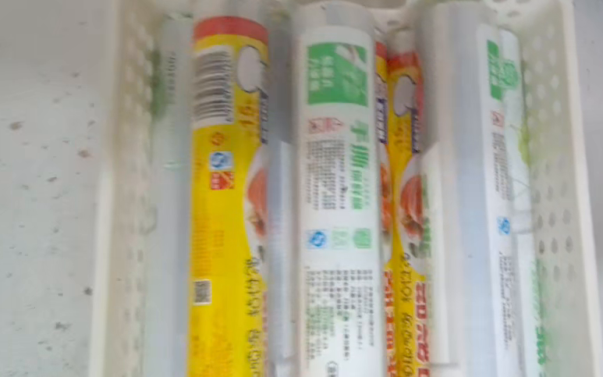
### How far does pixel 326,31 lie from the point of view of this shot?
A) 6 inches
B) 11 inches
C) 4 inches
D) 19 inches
B)

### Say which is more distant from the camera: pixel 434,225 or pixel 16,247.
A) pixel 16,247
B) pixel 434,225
A)

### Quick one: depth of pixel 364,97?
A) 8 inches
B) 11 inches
B)

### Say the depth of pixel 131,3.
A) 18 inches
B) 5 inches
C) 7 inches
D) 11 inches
D)

